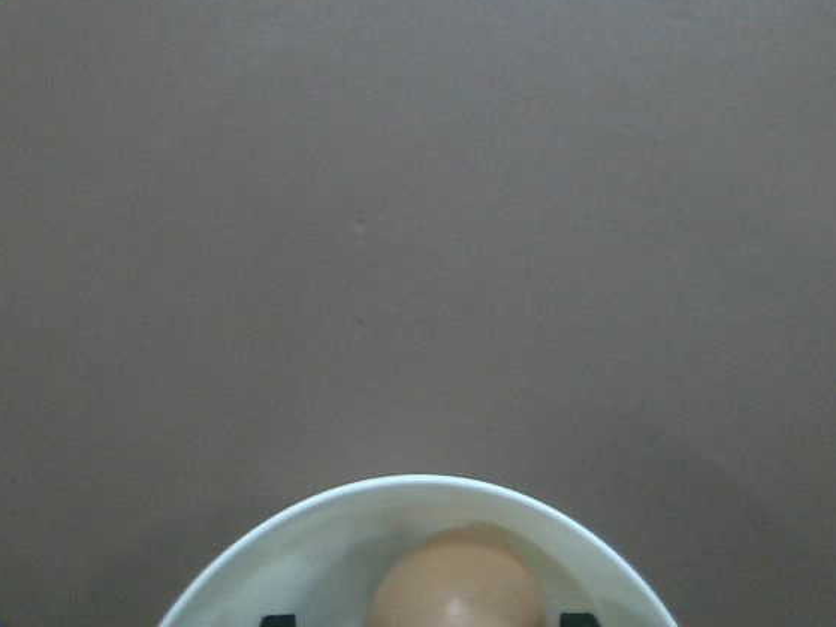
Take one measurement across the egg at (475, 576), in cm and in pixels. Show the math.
True size: about 3.3 cm
Endpoints: (385, 576), (533, 576)
Apparent size = 533 - 385 = 148 px
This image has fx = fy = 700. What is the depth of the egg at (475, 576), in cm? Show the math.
Depth = focal length * true size / apparent size = 700 * 3.3 / 148 = 15.6 cm
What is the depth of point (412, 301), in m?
0.201
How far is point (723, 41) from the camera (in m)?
0.229
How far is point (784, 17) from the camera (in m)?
0.234
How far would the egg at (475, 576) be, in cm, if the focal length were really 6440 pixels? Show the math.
Depth = focal length * true size / apparent size = 6440 * 3.3 / 148 = 143.6 cm
